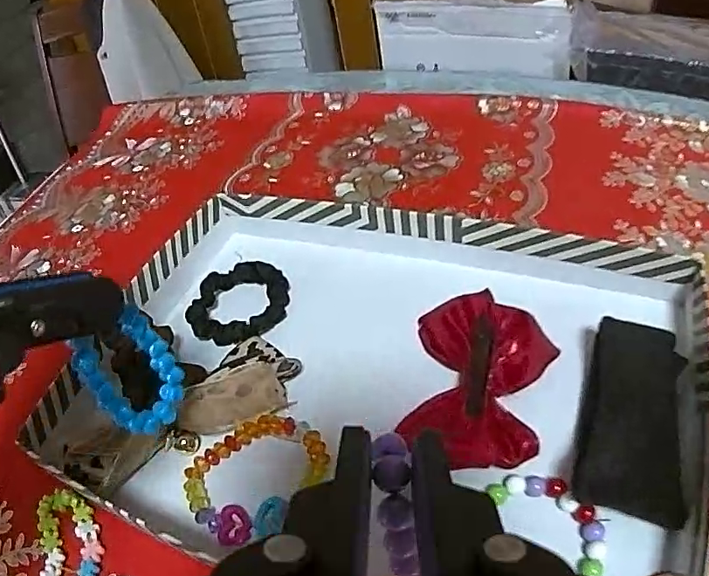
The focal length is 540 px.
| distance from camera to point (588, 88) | 521 millimetres |
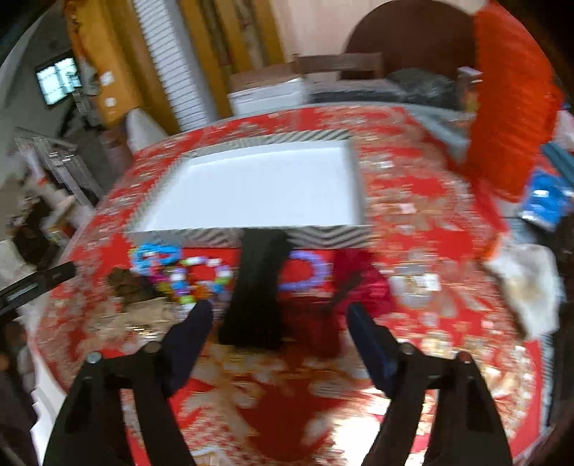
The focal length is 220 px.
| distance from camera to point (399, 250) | 201 millimetres |
